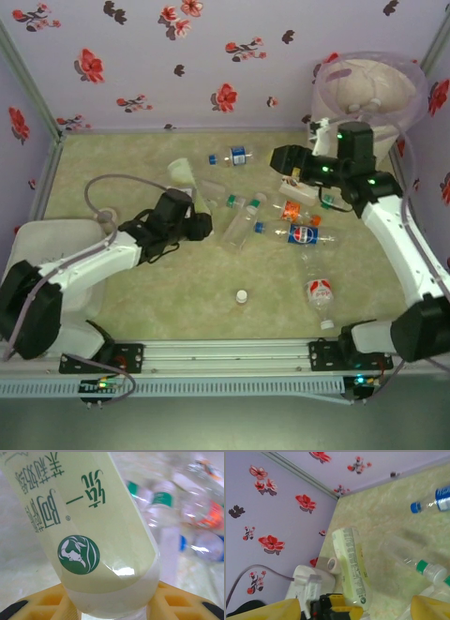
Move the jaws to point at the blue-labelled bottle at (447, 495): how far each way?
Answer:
20.6 centimetres to the right, 3.1 centimetres up
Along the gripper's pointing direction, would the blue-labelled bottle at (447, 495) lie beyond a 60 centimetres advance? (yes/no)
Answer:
no
